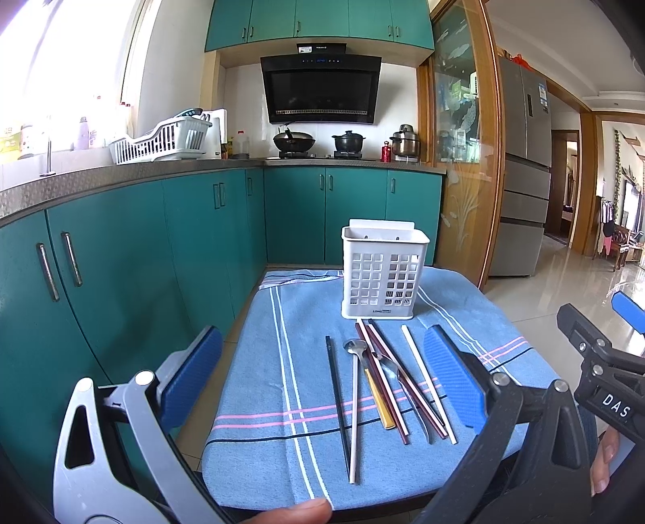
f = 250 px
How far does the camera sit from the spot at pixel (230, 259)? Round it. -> Close to 107 cm.
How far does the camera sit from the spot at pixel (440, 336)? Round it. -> Close to 10 cm.
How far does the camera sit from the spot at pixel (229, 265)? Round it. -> Close to 105 cm.
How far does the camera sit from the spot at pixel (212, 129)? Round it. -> Close to 93 cm.
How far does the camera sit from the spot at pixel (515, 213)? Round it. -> Close to 146 cm.
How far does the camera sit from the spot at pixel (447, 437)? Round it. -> Close to 20 cm.
